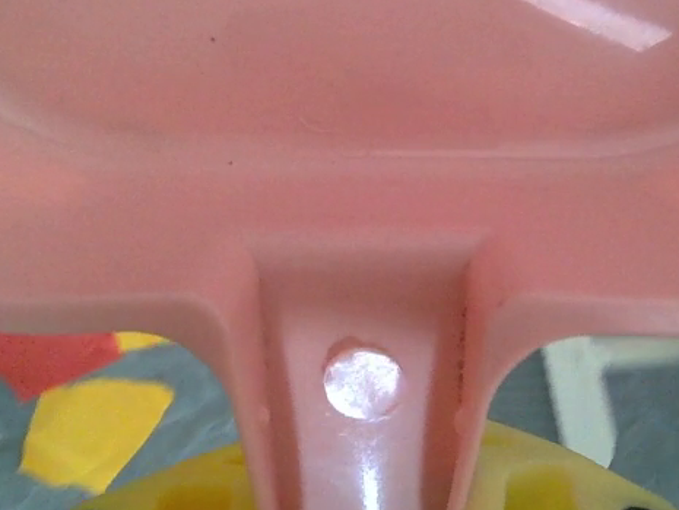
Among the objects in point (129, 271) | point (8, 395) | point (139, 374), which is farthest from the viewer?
point (139, 374)

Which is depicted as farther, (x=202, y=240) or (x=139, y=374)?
(x=139, y=374)

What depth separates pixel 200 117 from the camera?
76 mm

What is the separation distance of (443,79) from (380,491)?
0.174ft

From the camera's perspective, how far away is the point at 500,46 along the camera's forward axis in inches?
2.82

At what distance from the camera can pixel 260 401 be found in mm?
64

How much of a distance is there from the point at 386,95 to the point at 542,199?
0.078ft

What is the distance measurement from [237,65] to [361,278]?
0.034 m

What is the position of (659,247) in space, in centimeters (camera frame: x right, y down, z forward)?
(3.4, -0.1, 5.9)

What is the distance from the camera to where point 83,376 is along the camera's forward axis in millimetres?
336

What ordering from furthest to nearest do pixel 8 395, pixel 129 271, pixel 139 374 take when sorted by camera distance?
pixel 139 374, pixel 8 395, pixel 129 271

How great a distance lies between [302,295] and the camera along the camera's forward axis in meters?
0.062

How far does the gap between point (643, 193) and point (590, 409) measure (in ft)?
1.823

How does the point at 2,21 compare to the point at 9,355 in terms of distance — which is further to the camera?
the point at 9,355

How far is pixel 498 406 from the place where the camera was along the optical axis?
19.62 inches

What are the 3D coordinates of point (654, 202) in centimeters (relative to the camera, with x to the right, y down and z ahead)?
(3.7, -0.6, 6.6)

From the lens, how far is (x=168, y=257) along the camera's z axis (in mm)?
58

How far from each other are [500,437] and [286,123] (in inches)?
2.02

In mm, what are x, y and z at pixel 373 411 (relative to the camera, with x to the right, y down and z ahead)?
(4, 18, 68)

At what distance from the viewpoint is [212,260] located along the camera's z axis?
5.8cm

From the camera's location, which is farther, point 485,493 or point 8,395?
point 8,395

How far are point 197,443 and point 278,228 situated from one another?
1.099ft

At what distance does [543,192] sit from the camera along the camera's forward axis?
0.068 meters
